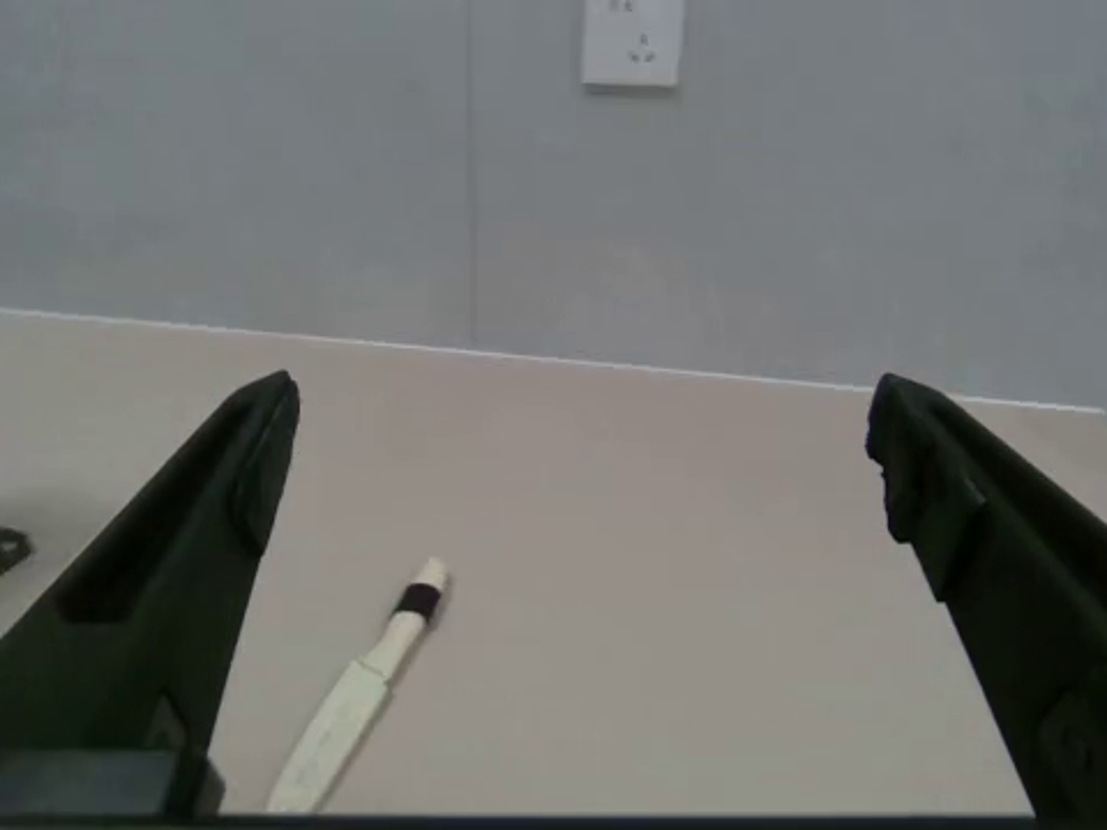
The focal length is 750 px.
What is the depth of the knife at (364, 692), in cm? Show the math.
Physical size ~ 2.8 cm
Opposite edges: (339, 677), (386, 706)
Apparent size = sqrt((386 - 339)**2 + (706 - 677)**2) = 55 px
Depth = focal length * physical size / apparent size = 750 * 2.8 / 55 = 38.2 cm
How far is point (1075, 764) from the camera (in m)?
0.075
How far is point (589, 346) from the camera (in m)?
0.815
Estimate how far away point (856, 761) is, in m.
0.361
